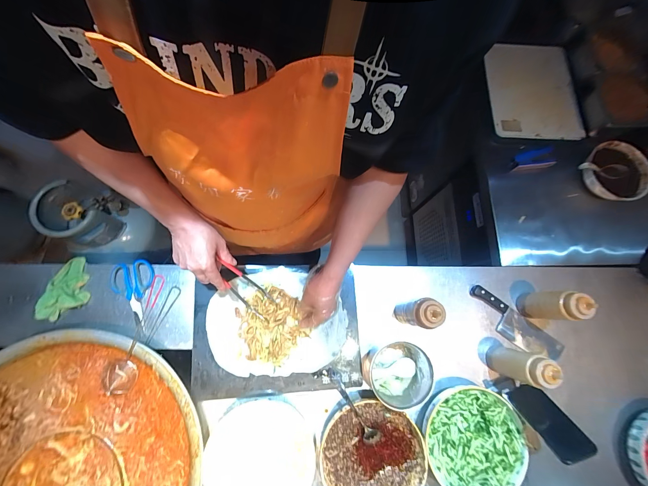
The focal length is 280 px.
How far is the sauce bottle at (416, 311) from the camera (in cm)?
64.9
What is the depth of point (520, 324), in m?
0.717
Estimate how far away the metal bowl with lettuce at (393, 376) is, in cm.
66.3
